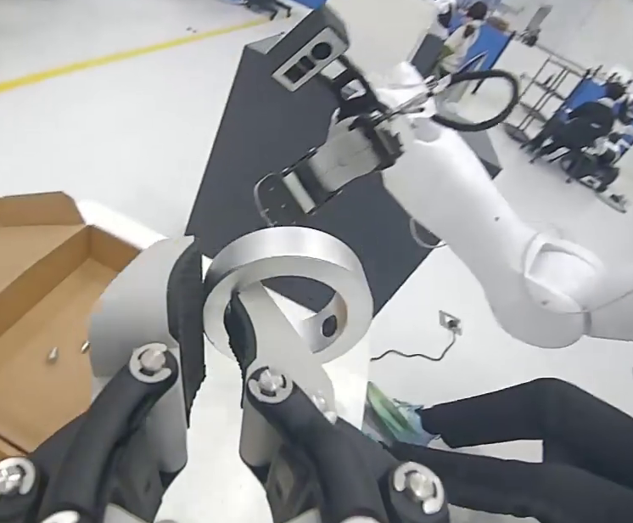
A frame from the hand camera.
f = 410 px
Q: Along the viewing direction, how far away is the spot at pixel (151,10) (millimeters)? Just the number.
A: 4506
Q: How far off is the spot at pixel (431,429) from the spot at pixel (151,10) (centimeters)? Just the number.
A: 519.5
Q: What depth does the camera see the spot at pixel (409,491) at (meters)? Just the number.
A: 0.078
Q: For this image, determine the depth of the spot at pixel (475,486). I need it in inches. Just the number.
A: 43.9
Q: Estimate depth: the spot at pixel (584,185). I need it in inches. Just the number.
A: 228.7
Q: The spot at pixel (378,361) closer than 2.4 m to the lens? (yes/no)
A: Yes
